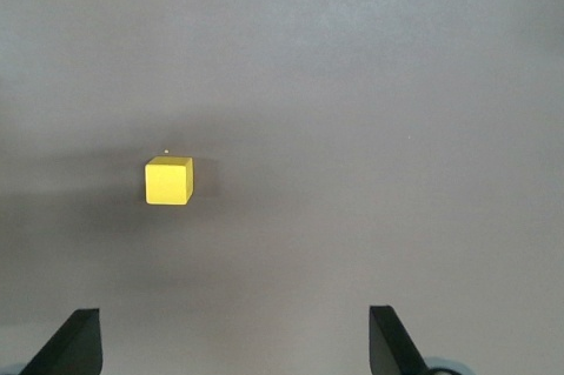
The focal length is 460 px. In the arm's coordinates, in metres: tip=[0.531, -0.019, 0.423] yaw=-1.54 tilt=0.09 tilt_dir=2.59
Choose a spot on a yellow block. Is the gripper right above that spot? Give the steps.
Yellow block: at (170, 174)
Going straight down, the gripper lands at: (269, 134)
Gap right in the image: about -0.116 m
Gap up in the image: about -0.038 m
Image right, in the arm's axes = (cos(yaw), sin(yaw)) = (cos(-1.54), sin(-1.54)) = (0.031, -1.000)
Image up, in the arm's axes = (-sin(yaw), cos(yaw)) = (1.000, 0.031)
Move = gap right * image right + gap up * image up = -0.116 * (0.031, -1.000) + (-0.038) * (1.000, 0.031) = (-0.042, 0.115) m
New position = tip + move = (0.531, -0.019) + (-0.042, 0.115) = (0.489, 0.096) m
Length of the move = sqrt((-0.042)^2 + 0.115^2) = 0.122 m
Lined up (within 0.02 m)? 0.122 >= 0.02, so no
